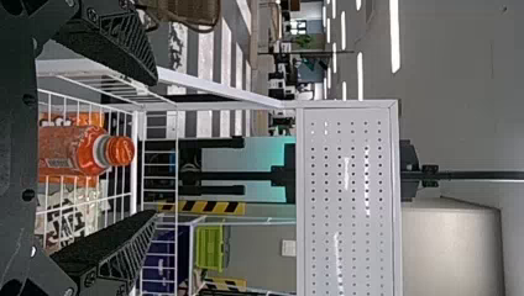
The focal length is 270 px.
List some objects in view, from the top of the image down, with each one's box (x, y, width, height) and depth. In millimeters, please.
white perforated metal panel: [298, 109, 102, 187]; 514 mm
green plastic crate: [196, 226, 28, 47]; 1912 mm

